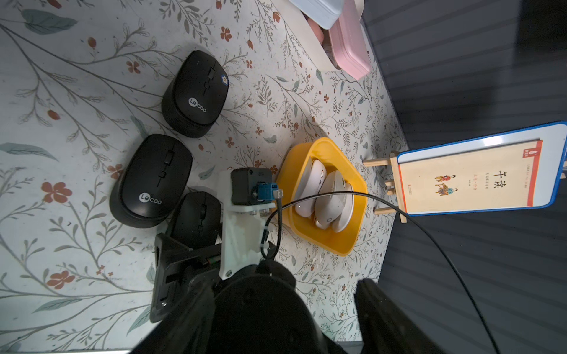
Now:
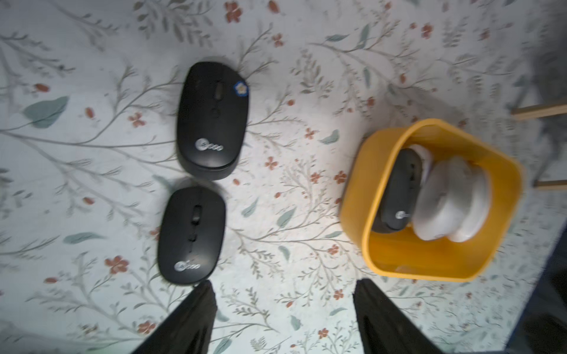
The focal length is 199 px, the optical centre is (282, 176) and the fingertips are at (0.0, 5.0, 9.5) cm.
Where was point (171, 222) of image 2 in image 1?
[147, 154]
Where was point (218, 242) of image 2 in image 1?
[181, 188]
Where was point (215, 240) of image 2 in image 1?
[180, 185]
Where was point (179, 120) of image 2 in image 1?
[177, 80]
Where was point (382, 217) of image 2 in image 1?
[299, 203]
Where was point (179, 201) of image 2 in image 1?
[155, 142]
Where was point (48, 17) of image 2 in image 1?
out of view
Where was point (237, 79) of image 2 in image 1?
[223, 73]
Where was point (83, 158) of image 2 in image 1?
[67, 75]
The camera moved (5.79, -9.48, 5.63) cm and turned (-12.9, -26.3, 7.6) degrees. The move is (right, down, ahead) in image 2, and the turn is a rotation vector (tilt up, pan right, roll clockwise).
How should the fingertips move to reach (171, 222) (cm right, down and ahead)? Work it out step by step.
Match in image 1: (147, 154)
Lens distortion: small
Corrected for the turn = (147, 154) rotated by (12.9, 26.3, -7.6) degrees = (248, 125)
Parallax in y = 125 - 222 = -97 px
Pixels from centre = 125 - 176 = -51 px
Depth = (focal length * move down - pixels from centre * move ahead) / parallax = (199 * (-9.48) - (-51) * 5.63) / (-97) = (-1886.52 - (-287.13)) / (-97) = -1599.39 / (-97) = 16.5 cm
Right of the camera: about -9.3 cm
Down from the camera: about 3.5 cm
Offset = (right, down, depth) - fingertips = (-9.3, 3.5, 16.5) - (0.0, 5.0, 9.5) = (-9.3, -1.5, 7.0) cm
Between the fingers? no
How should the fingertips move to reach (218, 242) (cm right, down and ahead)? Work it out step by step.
Match in image 1: (181, 188)
Lens distortion: small
Corrected for the turn = (181, 188) rotated by (12.9, 26.3, -7.6) degrees = (279, 150)
Parallax in y = 150 - 242 = -92 px
Pixels from centre = 150 - 176 = -26 px
Depth = (focal length * move down - pixels from centre * move ahead) / parallax = (199 * (-9.48) - (-26) * 5.63) / (-92) = (-1886.52 - (-146.38)) / (-92) = -1740.14 / (-92) = 18.9 cm
Right of the camera: about -6.1 cm
Down from the camera: about 5.8 cm
Offset = (right, down, depth) - fingertips = (-6.1, 5.8, 18.9) - (0.0, 5.0, 9.5) = (-6.1, 0.8, 9.4) cm
Between the fingers? no
